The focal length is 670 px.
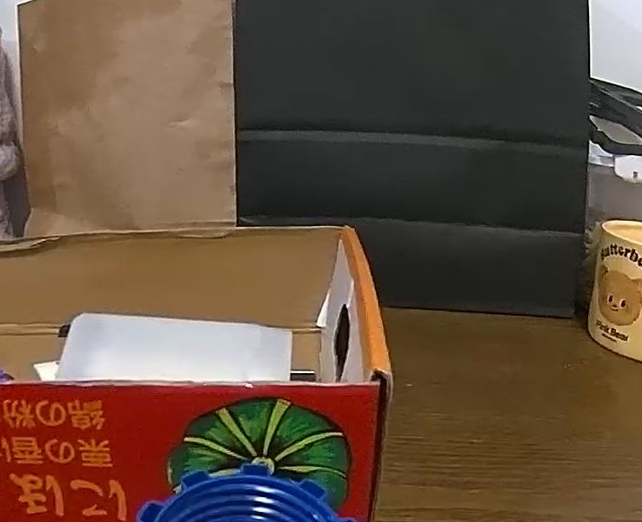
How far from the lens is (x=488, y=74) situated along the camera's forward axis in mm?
441

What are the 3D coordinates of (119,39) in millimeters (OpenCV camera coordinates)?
(-157, -187, 508)

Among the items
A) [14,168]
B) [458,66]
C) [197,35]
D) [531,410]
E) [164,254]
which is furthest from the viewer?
[14,168]

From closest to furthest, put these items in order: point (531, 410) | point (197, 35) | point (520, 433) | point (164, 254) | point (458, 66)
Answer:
point (520, 433)
point (531, 410)
point (164, 254)
point (458, 66)
point (197, 35)

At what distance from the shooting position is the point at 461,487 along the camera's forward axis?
0.26 metres

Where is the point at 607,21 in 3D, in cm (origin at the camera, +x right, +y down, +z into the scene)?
(25.1, -21.8, 52.3)

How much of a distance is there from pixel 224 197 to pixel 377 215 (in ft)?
0.40

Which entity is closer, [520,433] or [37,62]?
[520,433]

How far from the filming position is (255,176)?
47.4 centimetres

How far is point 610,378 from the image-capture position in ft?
1.21

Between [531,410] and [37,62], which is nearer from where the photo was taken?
[531,410]

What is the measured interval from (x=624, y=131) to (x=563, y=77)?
67 mm

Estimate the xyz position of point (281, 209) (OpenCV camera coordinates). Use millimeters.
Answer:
(-27, -37, 476)

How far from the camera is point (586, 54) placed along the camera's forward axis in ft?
1.40

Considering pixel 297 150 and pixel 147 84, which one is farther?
pixel 147 84

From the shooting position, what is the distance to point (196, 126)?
0.51 metres

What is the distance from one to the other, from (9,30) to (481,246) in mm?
470

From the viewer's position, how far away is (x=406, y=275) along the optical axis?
18.70 inches

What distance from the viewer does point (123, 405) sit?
0.630 ft

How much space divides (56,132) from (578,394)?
452 mm

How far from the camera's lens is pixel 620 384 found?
36.2 cm

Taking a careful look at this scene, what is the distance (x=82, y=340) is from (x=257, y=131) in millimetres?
271

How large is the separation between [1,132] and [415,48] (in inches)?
13.67
